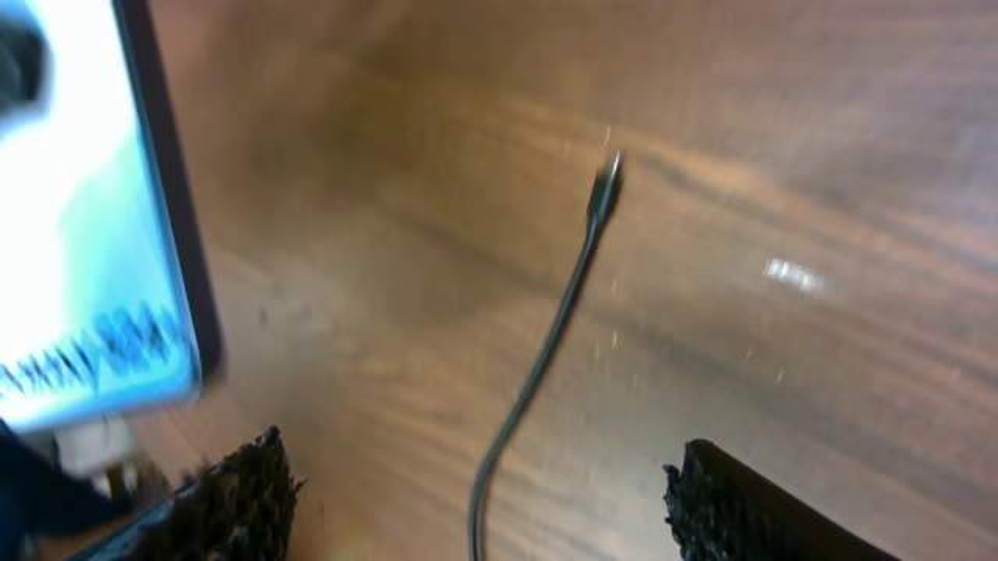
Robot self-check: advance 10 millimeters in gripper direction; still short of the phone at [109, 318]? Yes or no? yes
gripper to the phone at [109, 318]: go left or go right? Pretty sure it's left.
